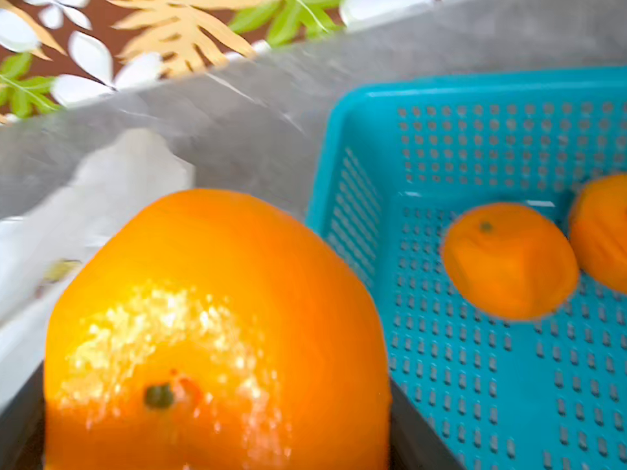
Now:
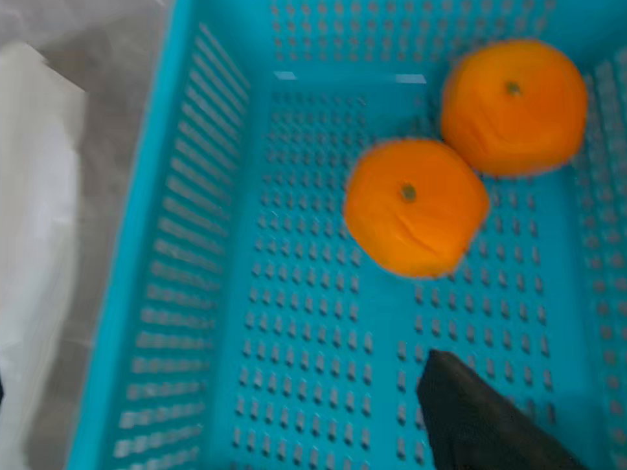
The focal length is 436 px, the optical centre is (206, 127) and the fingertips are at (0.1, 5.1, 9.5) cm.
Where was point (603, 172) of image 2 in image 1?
out of view
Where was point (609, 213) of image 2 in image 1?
out of view
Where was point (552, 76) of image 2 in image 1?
out of view
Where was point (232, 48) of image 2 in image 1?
[370, 169]
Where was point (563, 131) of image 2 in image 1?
out of view
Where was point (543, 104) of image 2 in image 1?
out of view
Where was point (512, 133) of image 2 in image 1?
out of view
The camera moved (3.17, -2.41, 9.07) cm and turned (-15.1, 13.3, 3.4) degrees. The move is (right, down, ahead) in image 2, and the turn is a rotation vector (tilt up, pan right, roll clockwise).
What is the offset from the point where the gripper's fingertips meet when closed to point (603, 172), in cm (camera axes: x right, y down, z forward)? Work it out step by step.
In image 1: out of view, so can't triangulate
Depth ≈ 23.6 cm
Right of the camera = (x - centre x) · depth / focal length = (603 - 206) · 23.6 / 436 = 21.5 cm
Down from the camera = (y - centre y) · depth / focal length = (172 - 127) · 23.6 / 436 = 2.4 cm
From the fingertips = (right, down, depth) - fingertips = (21.5, 2.4, 23.6) - (0.1, 5.1, 9.5) = (21.4, -2.7, 14.1) cm
Between the fingers? no
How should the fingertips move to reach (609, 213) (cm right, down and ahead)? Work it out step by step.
In image 1: out of view, so can't triangulate
Depth ≈ 23.0 cm
Right of the camera ≈ 21.3 cm
Down from the camera ≈ 4.3 cm
From the fingertips = (right, down, depth) - fingertips = (21.3, 4.3, 23.0) - (0.1, 5.1, 9.5) = (21.2, -0.8, 13.5) cm
Between the fingers? no
